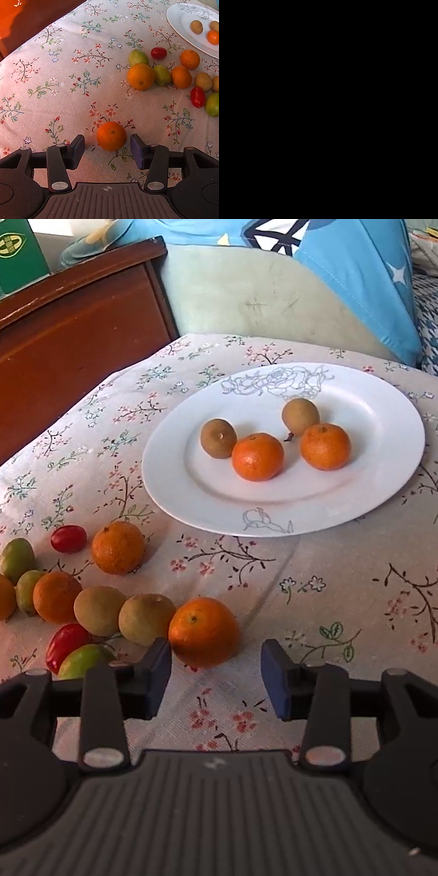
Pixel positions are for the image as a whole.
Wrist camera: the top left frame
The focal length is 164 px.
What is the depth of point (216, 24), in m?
0.269
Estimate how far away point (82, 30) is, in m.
0.276
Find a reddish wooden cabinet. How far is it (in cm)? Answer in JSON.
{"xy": [24, 2], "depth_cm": 22.2}
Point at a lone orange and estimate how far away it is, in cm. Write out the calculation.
Position in the image: (111, 135)
Opposite edges: (96, 136), (126, 136)
Apparent size = 126 - 96 = 30 px
Physical size ≈ 3.0 cm
Distance from the camera = focal length × physical size / apparent size = 164 × 3.0 / 30 = 16.4 cm
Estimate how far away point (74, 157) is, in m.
0.105
